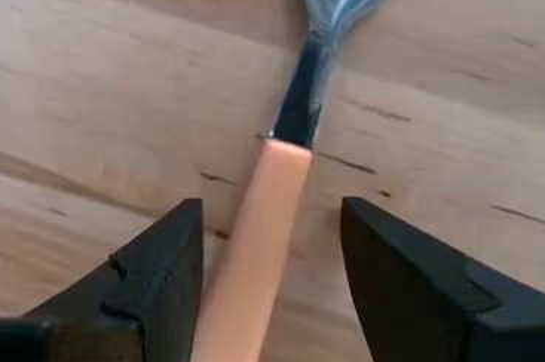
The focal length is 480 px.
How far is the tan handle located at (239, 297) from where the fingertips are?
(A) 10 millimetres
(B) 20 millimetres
B
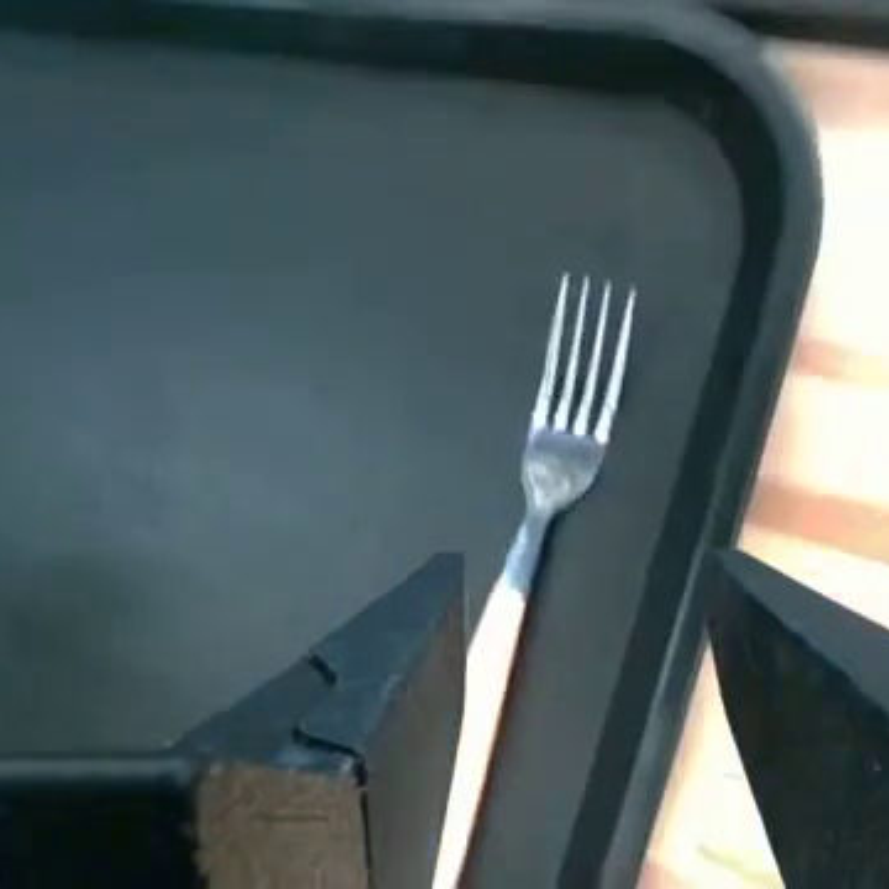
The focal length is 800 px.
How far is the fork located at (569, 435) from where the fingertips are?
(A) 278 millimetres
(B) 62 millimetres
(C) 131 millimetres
C
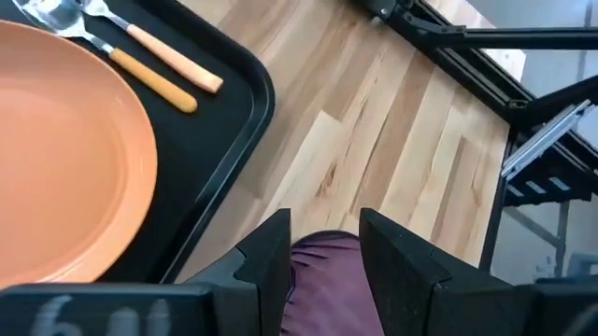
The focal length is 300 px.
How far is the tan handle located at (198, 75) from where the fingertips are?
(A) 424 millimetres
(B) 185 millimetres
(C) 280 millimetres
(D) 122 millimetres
C
